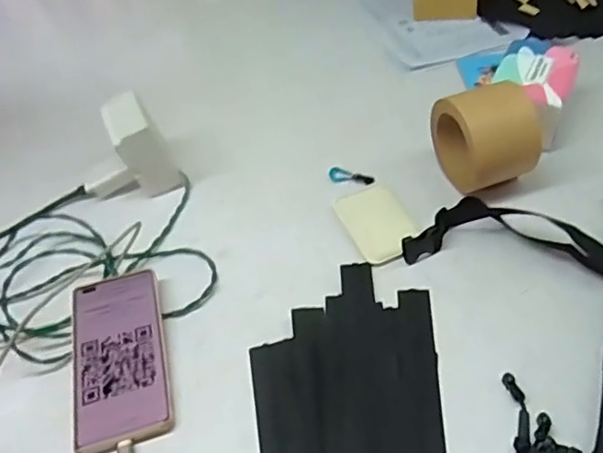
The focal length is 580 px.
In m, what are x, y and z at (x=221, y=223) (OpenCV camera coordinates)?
(-0.084, -0.003, 0.642)

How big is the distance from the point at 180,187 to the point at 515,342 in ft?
1.317

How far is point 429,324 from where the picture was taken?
1.719 ft

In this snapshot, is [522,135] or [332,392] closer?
[332,392]

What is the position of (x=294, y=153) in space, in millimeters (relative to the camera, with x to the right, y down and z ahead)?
(-6, -89, 714)

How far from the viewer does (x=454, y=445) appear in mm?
447

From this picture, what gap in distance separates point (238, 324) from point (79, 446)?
0.515 ft

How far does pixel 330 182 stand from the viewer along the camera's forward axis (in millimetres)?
661

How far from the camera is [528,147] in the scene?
56.3 centimetres

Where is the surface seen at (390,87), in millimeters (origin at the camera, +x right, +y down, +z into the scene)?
(121, -187, 773)

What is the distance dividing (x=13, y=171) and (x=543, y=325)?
2.183 feet

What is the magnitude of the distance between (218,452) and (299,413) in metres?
0.069

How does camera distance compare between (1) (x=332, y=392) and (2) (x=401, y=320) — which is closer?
(1) (x=332, y=392)

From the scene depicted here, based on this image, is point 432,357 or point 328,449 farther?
point 432,357

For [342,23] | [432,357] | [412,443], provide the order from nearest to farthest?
[412,443], [432,357], [342,23]

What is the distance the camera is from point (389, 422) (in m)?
0.460

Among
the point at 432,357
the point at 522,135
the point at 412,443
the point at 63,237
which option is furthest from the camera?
the point at 63,237

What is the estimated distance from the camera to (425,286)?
552 mm

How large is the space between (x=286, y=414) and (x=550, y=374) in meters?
0.221

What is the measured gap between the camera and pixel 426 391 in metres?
0.478

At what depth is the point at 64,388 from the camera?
0.530 metres

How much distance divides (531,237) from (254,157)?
1.127ft

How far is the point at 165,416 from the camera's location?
49.6cm
